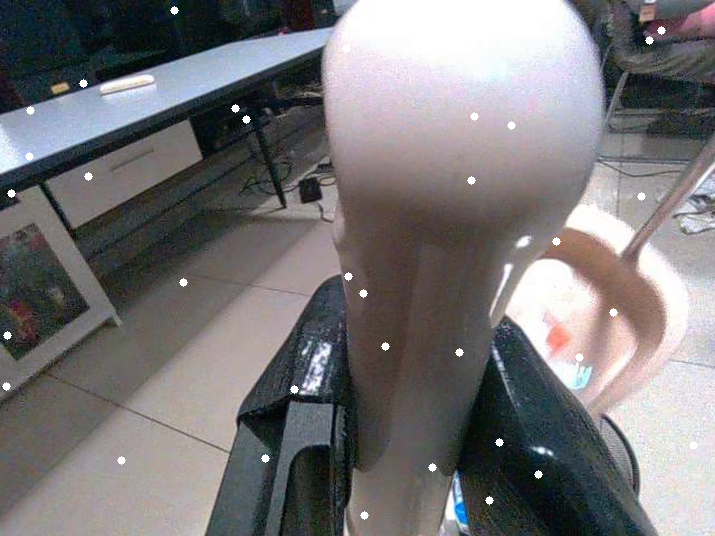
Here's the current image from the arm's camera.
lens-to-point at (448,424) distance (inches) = 2.6
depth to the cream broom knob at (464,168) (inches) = 2.2
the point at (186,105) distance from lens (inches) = 30.8
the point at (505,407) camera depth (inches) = 2.5
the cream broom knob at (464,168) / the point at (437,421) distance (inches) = 1.4
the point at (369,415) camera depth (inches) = 2.6
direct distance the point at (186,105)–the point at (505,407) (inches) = 33.2
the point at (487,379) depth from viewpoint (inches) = 2.7
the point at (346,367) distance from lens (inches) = 2.7
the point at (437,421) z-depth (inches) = 2.6
